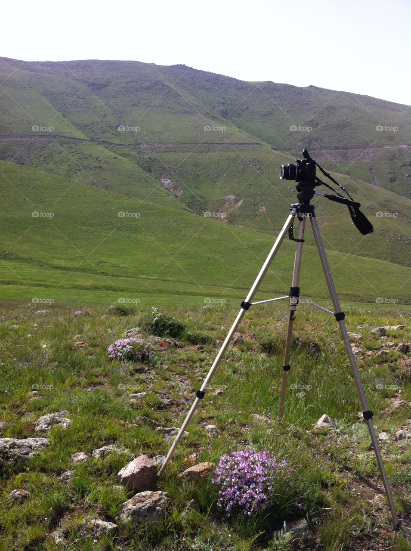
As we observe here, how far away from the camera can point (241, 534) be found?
3.17 m

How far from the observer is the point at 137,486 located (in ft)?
11.7

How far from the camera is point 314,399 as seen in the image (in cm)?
593

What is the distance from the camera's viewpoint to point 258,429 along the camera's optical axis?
15.2 ft

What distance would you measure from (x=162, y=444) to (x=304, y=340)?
4970 mm

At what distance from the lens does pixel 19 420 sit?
4.62 m

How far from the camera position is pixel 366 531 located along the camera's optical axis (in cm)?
339

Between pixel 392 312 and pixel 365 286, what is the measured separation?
67634 mm

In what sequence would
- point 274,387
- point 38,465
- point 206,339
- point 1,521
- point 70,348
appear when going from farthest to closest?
point 206,339
point 70,348
point 274,387
point 38,465
point 1,521

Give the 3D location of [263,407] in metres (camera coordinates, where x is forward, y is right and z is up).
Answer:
(5.62, 0.90, -2.07)

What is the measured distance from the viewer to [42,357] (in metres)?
6.75

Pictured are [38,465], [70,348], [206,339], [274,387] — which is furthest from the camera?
[206,339]

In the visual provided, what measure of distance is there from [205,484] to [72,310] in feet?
47.7

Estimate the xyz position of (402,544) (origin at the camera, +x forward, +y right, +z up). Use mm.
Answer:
(3252, 1776, -2431)

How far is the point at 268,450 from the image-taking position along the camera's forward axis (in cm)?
404

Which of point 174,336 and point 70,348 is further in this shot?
point 174,336

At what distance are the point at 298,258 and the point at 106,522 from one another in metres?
3.55

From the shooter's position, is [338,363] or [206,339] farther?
[206,339]

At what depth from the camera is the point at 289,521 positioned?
11.2 feet

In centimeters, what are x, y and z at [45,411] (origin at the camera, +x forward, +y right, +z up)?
(492, -219, -186)

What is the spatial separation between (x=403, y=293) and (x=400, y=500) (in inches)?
3238

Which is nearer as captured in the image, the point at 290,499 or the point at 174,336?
the point at 290,499

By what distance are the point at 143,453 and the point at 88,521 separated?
3.65 feet
